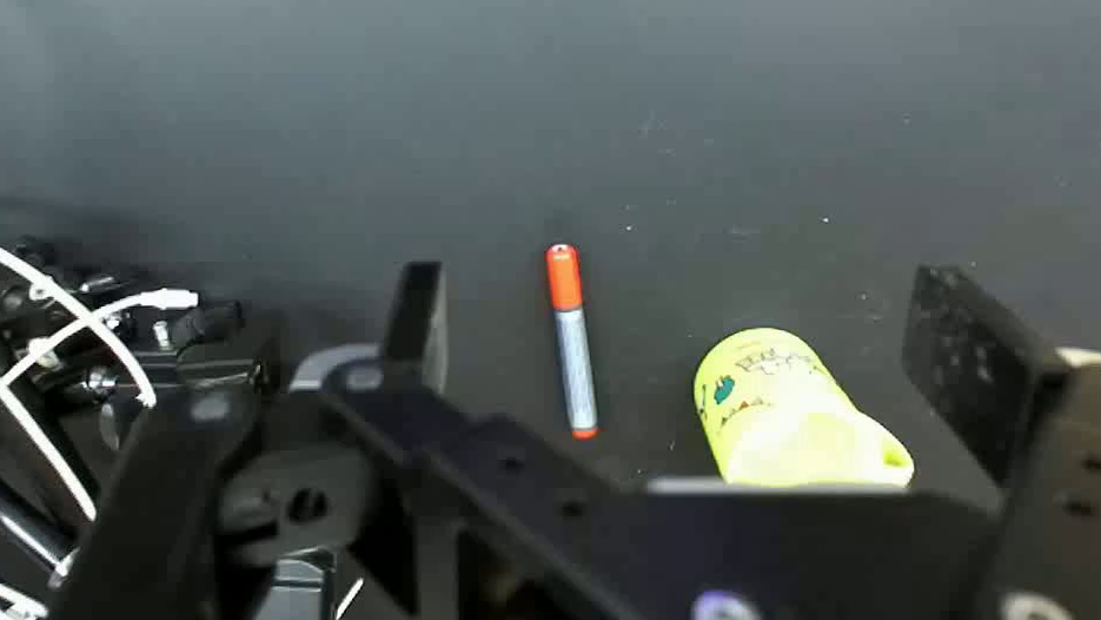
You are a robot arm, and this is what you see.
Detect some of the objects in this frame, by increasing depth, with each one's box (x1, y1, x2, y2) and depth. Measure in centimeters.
- yellow cup: [694, 328, 914, 487], 46.6 cm
- red and gray marker: [546, 244, 598, 440], 52.0 cm

